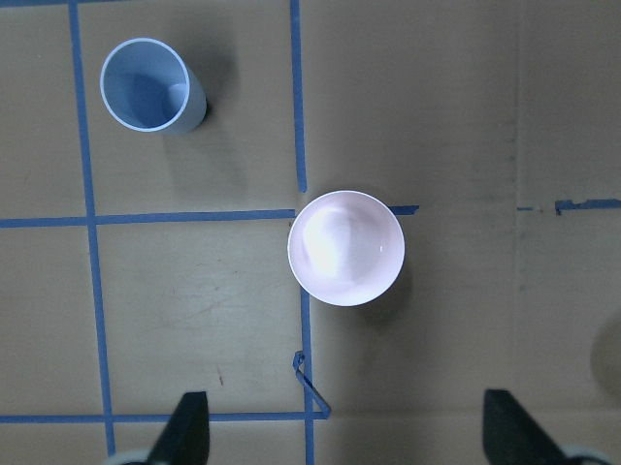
<question>Is the cup located at (151, 92) beyond where the jaws end up after a 23 inches advance along their pointing direction? Answer yes or no.</question>
<answer>no</answer>
<question>left or right for the cup located at (151, 92)</question>
<answer>left</answer>
<question>how much up/down does the arm need to go, in the gripper's own frame, to face the cup located at (151, 92) straight on
I need it in inches. Number only. Count down as positive.</question>
<answer>-6.8</answer>
